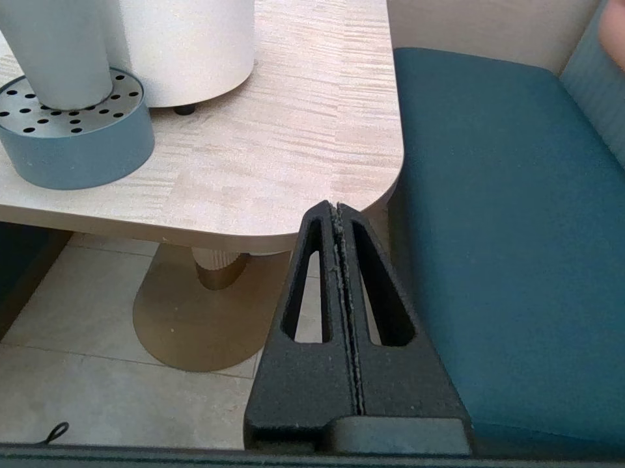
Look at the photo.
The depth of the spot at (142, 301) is 109.1 centimeters.
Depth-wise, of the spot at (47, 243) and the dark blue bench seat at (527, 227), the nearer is the dark blue bench seat at (527, 227).
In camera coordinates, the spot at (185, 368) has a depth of 97.3 centimeters.
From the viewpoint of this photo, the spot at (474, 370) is 59.2 centimeters away.
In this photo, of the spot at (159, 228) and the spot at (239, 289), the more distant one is the spot at (239, 289).
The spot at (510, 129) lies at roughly 103.9 centimeters from the camera.
